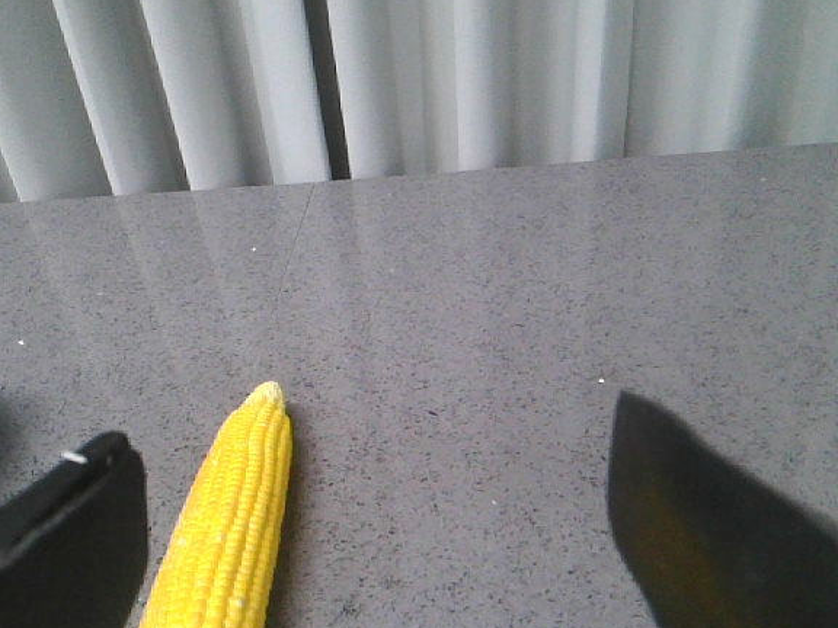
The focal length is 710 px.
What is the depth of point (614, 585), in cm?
32.8
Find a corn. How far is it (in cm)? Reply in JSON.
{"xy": [208, 596], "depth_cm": 29.5}
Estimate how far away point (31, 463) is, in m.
0.434
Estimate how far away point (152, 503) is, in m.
0.400
